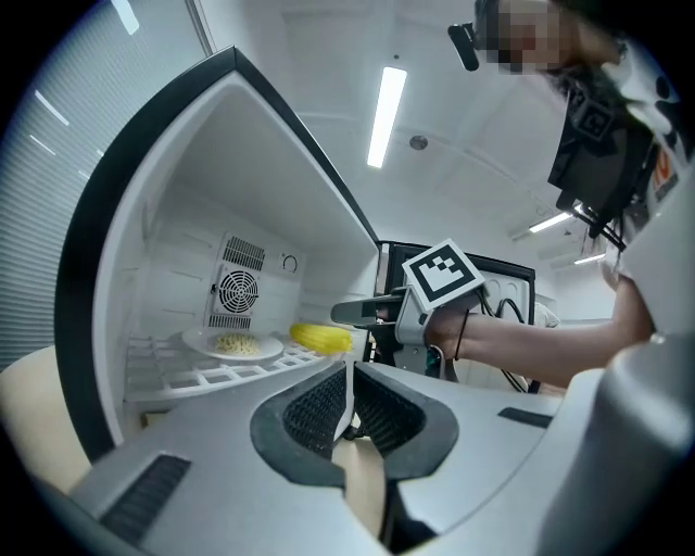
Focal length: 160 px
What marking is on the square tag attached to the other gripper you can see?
It has a black-and-white blocky pattern, like a printed square marker code.
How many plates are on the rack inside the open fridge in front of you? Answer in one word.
One
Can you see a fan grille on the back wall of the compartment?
Yes, there is a round fan grille on the back wall.
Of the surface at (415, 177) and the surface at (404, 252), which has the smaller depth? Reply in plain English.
The surface at (404, 252).
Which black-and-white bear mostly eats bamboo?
The giant panda
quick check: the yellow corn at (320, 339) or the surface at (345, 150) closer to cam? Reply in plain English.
The yellow corn at (320, 339) is nearer.
